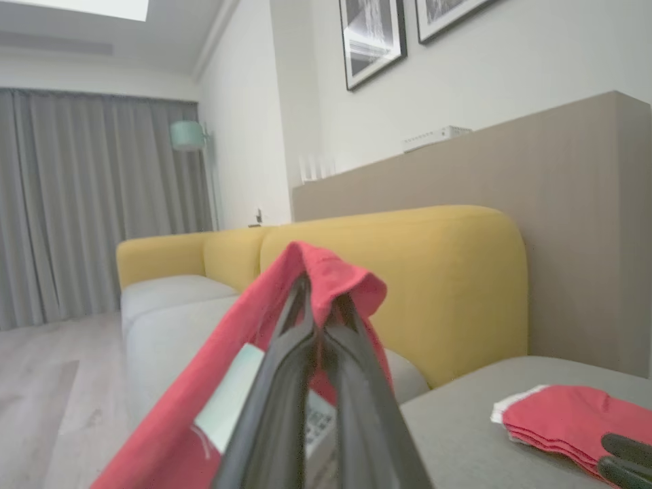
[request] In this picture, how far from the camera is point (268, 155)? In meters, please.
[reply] Approximately 2.11 m.
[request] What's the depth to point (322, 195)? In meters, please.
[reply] Approximately 1.67 m.
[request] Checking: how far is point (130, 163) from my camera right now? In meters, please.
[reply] Approximately 3.15 m.
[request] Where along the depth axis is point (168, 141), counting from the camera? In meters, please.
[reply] Approximately 3.34 m.
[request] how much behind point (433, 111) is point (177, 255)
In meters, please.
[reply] Approximately 1.18 m.
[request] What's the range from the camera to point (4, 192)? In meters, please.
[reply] Approximately 2.62 m.
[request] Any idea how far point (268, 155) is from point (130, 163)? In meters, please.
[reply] Approximately 1.86 m.
